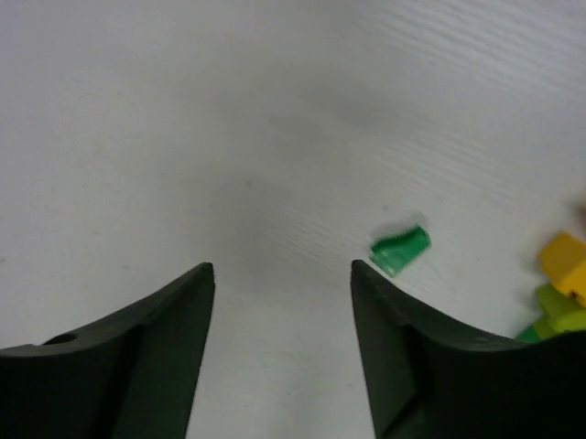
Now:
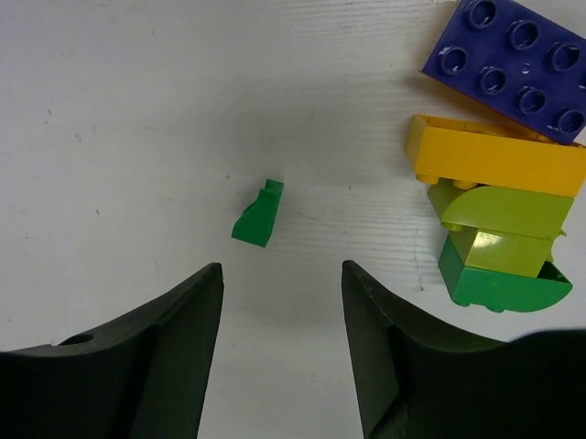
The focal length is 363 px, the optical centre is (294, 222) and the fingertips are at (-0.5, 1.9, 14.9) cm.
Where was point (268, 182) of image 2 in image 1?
[417, 228]
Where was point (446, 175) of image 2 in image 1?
[578, 290]
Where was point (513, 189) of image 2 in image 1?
out of view
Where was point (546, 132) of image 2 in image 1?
out of view
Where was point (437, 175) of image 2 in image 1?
[570, 287]
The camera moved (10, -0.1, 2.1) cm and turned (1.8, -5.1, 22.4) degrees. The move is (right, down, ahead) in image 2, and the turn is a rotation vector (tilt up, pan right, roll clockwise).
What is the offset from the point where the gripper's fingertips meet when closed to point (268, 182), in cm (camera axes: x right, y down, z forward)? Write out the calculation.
In image 1: (417, 228)
Lens distortion: small
Without the rotation = (417, 228) rotated by (-1.8, 5.1, -22.4) degrees = (448, 184)
Parallax in x = 448 − 268 = 180 px
Pixels from centre = 448 − 294 = 154 px
Depth = (focal length × move right − pixels from centre × move ahead) ÷ parallax = (363 × 10 − 154 × 2.1) ÷ 180 = (3630 − 323.4) ÷ 180 = 3306.6 ÷ 180 = 18.4 cm
Right of the camera = (x − centre x) × depth ÷ focal length = (268 − 294) × 18.4 ÷ 363 = -1.3 cm
Down from the camera = (y − centre y) × depth ÷ focal length = (182 − 222) × 18.4 ÷ 363 = -2.0 cm
From the fingertips = (right, down, depth) − fingertips = (-1.3, -2.0, 18.4) − (-0.5, 1.9, 14.9) = (-0.8, -3.9, 3.5) cm
Between the fingers? no
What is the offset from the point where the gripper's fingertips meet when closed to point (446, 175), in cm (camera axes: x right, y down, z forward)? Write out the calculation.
In image 1: (578, 290)
Lens distortion: small
Without the rotation = (578, 290) rotated by (-1.8, 5.1, -22.4) degrees = (641, 178)
Parallax in x = 641 − 446 = 195 px
Pixels from centre = 641 − 294 = 347 px
Depth = (focal length × move right − pixels from centre × move ahead) ÷ parallax = (363 × 10 − 347 × 2.1) ÷ 195 = (3630 − 728.7) ÷ 195 = 2901.3 ÷ 195 = 14.9 cm
Right of the camera = (x − centre x) × depth ÷ focal length = (446 − 294) × 14.9 ÷ 363 = 6.2 cm
Down from the camera = (y − centre y) × depth ÷ focal length = (175 − 222) × 14.9 ÷ 363 = -1.9 cm
From the fingertips = (right, down, depth) − fingertips = (6.2, -1.9, 14.9) − (-0.5, 1.9, 14.9) = (6.7, -3.8, 0.0) cm
Between the fingers? no
